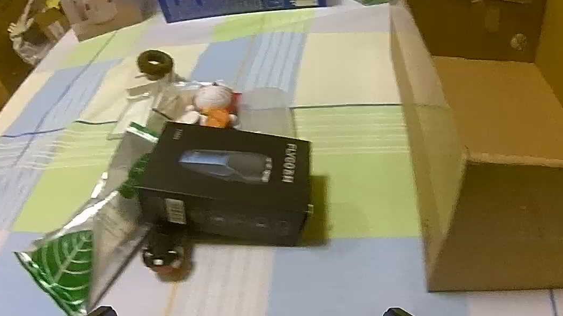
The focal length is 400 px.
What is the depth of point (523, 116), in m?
0.353
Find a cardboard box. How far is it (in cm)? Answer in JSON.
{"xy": [543, 139], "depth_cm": 33.0}
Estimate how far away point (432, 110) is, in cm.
23.6
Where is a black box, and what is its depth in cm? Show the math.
Position in the image: (228, 182)
Edge pixels: (146, 169), (309, 195)
Apparent size = √((309 − 146)² + (195 − 169)²) = 165 px
Actual size ≈ 12.2 cm
Distance from the camera = focal length × actual size ÷ apparent size = 400 × 12.2 ÷ 165 = 29.6 cm
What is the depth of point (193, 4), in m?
0.594
